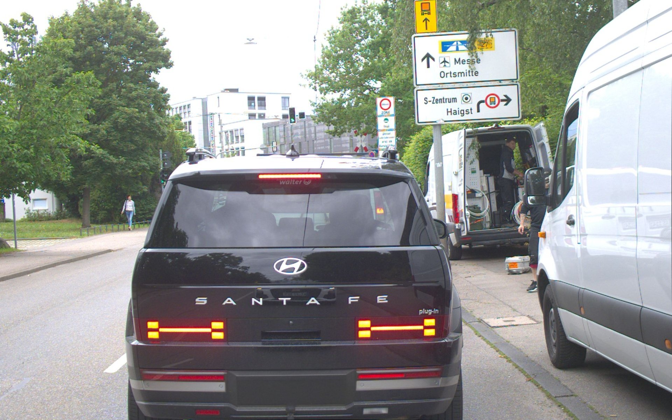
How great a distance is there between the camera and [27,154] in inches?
1361

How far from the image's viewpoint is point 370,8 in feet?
206

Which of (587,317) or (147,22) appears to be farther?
(147,22)

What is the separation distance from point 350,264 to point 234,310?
0.63 m

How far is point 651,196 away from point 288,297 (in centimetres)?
217

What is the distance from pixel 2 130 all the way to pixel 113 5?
29090 mm

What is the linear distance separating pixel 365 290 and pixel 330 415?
65 centimetres

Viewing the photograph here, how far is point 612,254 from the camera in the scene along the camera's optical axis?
24.9ft

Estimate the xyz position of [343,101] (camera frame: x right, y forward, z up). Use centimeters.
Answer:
(54, 6420, 555)

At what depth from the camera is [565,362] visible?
9.44 meters

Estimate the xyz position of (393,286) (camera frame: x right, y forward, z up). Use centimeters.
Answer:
(30, 607, -41)

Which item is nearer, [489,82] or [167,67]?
[489,82]

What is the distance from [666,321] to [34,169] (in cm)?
3012

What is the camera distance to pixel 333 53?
62.2 metres

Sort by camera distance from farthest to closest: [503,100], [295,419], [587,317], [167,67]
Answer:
[167,67], [503,100], [587,317], [295,419]

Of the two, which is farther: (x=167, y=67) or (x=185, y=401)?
(x=167, y=67)

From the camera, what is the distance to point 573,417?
8031 millimetres

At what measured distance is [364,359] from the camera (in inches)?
236

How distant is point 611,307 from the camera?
304 inches

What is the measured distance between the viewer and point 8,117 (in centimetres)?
3265

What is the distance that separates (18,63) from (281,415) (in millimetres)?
27813

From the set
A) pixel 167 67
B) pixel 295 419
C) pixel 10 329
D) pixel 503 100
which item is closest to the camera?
pixel 295 419

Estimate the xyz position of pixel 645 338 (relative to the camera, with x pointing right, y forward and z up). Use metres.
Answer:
(1.79, 6.90, -0.76)
